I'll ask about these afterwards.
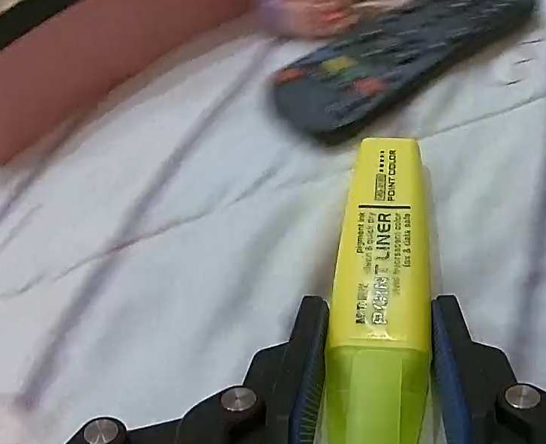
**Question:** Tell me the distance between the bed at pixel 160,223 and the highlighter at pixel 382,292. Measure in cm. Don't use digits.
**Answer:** eight centimetres

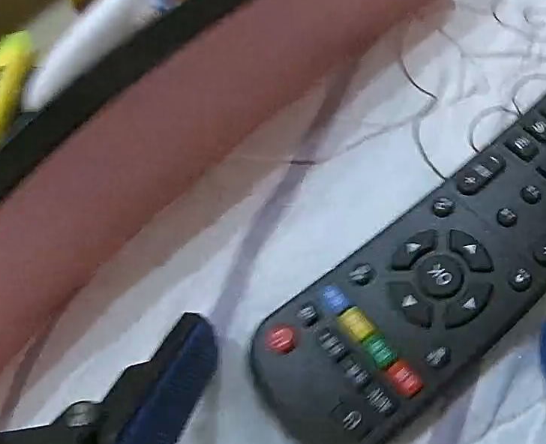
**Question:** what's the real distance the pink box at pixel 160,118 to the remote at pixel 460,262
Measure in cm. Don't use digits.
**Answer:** nine centimetres

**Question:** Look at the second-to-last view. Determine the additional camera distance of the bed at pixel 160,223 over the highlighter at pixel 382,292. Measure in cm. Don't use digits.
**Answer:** four centimetres

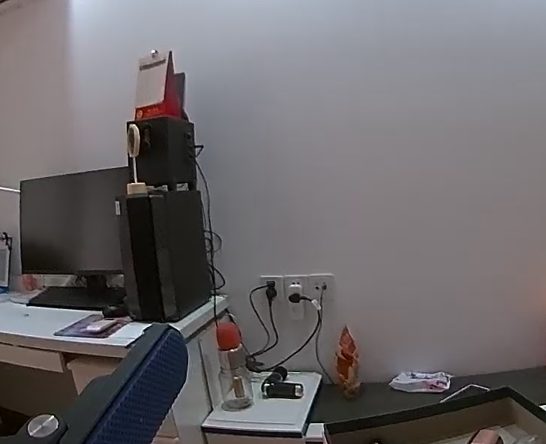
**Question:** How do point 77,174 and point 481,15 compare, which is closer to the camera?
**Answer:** point 481,15

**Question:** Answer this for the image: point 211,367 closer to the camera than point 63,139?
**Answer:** yes

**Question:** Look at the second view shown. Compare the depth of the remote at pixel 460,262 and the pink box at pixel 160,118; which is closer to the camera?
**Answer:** the remote

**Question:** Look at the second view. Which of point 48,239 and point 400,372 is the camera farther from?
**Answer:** point 48,239

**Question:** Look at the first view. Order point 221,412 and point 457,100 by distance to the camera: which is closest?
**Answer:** point 221,412

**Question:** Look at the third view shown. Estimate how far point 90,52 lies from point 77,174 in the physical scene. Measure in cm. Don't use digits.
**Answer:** fifty-one centimetres

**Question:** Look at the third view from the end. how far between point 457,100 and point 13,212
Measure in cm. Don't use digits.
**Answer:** eighteen centimetres

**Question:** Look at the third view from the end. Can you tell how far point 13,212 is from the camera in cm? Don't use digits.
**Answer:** sixteen centimetres

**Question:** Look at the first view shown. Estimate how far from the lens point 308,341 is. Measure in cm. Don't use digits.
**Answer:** ten centimetres

